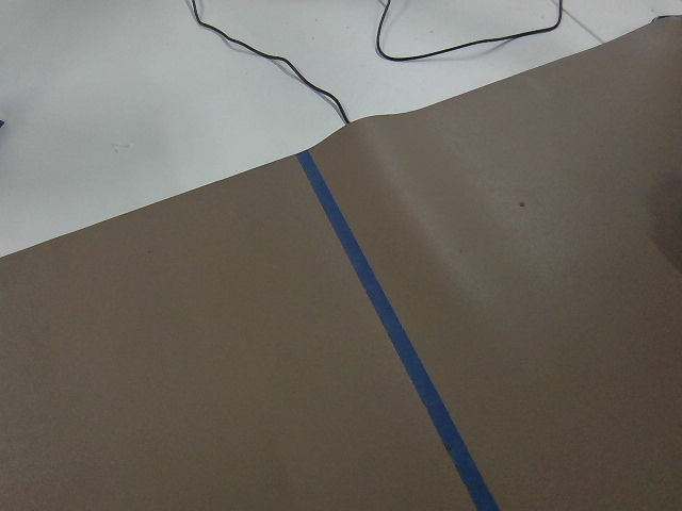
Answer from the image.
How far away from the viewer does pixel 499,263 sit? A rough figure will do. Use a full sentence. The distance between the camera and pixel 499,263 comes out to 0.32 m.
whether pixel 535,259 is farther from the viewer than pixel 69,164
(Y/N) N
Tell me how much more distant pixel 41,202 is than pixel 627,126. A rough figure will do. Use a full sentence. Measured from the camera, pixel 41,202 sits behind pixel 627,126 by 0.14 m.
Ranking pixel 330,164 and pixel 176,361 by distance from the camera, which comes out farther? Use a full sentence. Of pixel 330,164 and pixel 176,361, the one farther from the camera is pixel 330,164.
Now find how far pixel 41,202 is from pixel 330,164. A rough figure will do. Tell me briefly. Straight-line distance, pixel 330,164 to pixel 41,202: 0.34 m.
Distance, pixel 176,361 to pixel 499,263? A rough figure will do. Use a full sentence. Taking depth into account, pixel 176,361 and pixel 499,263 are 0.21 m apart.
